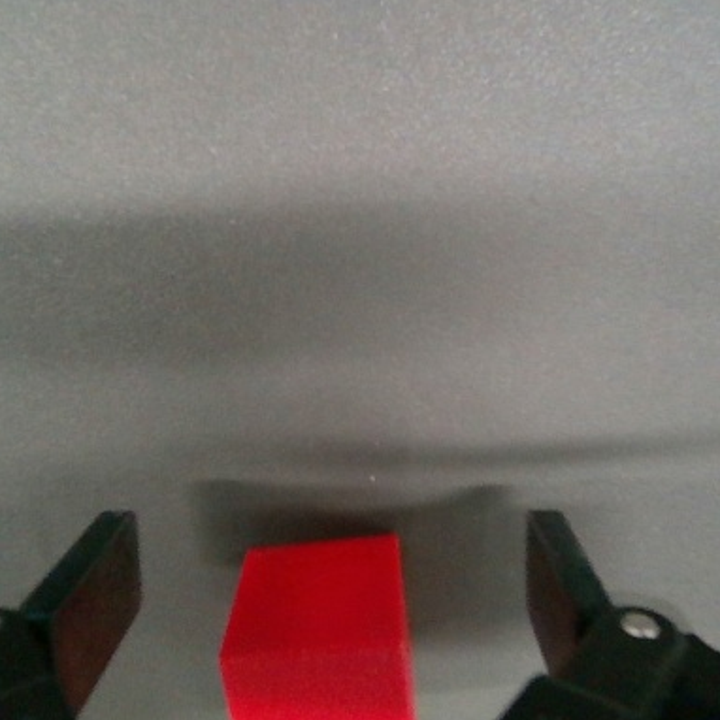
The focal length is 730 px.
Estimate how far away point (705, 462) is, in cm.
16.3
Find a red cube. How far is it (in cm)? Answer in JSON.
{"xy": [317, 632], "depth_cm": 13.1}
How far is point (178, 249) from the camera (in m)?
0.153
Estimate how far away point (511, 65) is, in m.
0.146
